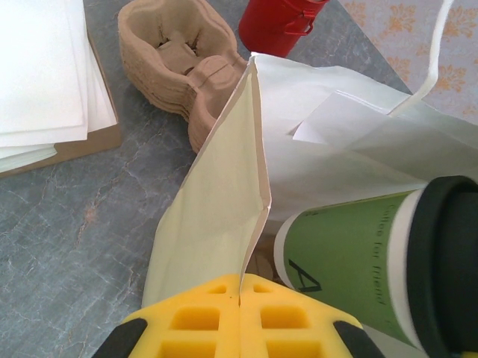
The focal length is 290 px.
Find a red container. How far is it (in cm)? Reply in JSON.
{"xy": [272, 25], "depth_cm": 39.1}
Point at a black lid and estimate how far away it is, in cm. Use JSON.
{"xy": [442, 260], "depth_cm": 11.4}
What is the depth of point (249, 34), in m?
0.427
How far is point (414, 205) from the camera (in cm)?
12.8
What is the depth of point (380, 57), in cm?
54.4
